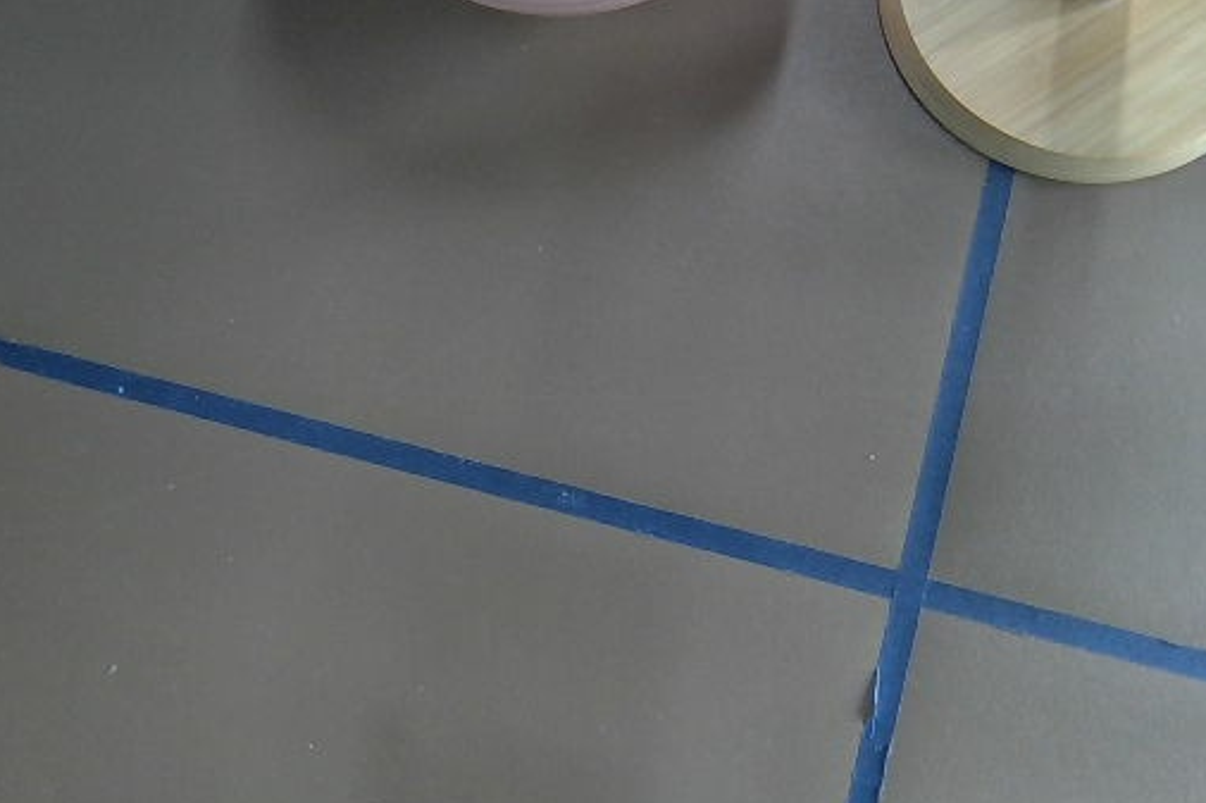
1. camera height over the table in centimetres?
approximately 38.4 cm
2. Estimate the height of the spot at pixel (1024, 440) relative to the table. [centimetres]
approximately 0.0 cm
